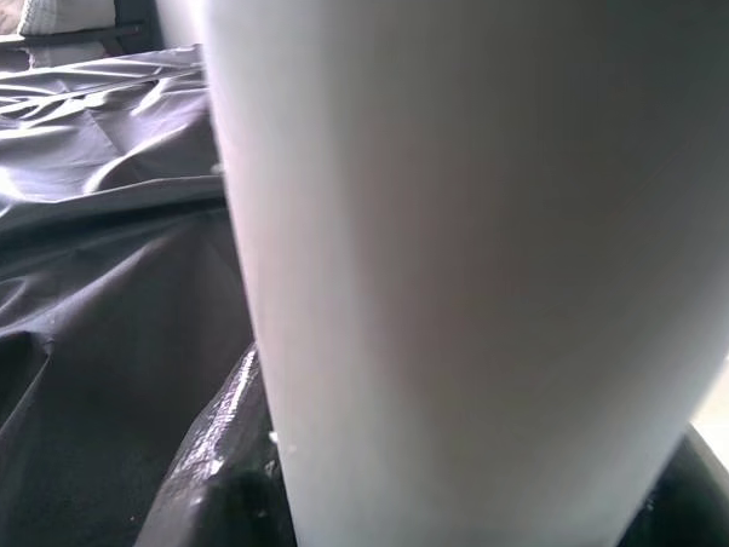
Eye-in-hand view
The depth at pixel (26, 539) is 12.2 centimeters.
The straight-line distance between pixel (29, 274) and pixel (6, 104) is 28.0 centimeters.
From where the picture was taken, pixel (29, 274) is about 21.3 centimeters away.
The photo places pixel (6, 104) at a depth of 40.4 centimeters.
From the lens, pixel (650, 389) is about 5.3 centimeters away.
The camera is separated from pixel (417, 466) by 5.8 centimeters.
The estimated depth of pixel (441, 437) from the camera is 5.5 centimeters.
